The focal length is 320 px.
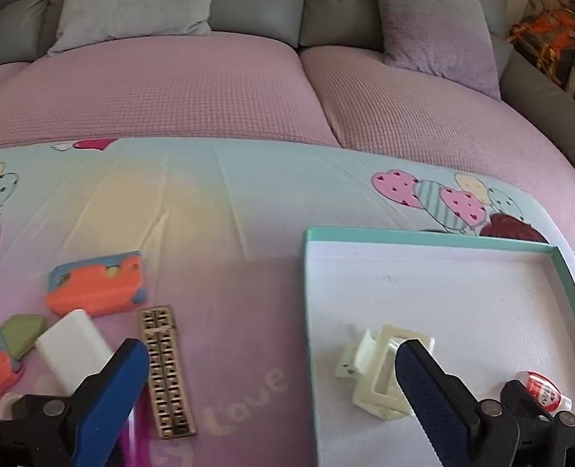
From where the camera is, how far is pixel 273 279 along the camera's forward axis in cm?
21.6

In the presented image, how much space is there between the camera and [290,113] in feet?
1.346

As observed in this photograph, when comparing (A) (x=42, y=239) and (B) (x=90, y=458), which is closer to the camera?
(B) (x=90, y=458)

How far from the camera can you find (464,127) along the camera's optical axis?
18.52 inches

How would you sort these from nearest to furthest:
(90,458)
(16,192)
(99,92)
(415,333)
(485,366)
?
(90,458), (415,333), (485,366), (16,192), (99,92)

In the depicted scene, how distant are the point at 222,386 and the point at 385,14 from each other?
846 mm

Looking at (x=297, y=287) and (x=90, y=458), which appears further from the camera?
(x=297, y=287)

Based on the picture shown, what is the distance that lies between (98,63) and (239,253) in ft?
1.665

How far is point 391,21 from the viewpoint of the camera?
619mm

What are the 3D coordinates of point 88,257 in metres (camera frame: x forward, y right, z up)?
(0.199, -0.147, -0.016)

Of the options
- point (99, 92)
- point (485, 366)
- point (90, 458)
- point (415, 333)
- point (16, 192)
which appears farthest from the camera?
point (99, 92)

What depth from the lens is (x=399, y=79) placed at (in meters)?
0.567

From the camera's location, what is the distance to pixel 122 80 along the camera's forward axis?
40.0cm

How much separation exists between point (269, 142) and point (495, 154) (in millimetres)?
406

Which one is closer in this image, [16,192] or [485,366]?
[485,366]

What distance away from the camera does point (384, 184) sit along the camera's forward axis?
0.307 meters

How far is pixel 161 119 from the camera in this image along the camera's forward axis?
35.2cm

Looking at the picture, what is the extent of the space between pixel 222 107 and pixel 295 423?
0.368 metres

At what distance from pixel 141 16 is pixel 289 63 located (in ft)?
1.175

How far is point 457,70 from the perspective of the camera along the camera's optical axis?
0.661 m

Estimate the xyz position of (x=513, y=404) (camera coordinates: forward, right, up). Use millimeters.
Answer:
(124, 131, -93)

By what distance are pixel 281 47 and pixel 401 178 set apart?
55.7 centimetres

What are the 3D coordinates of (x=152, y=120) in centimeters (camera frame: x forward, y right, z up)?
(34.9, -16.5, 14.3)
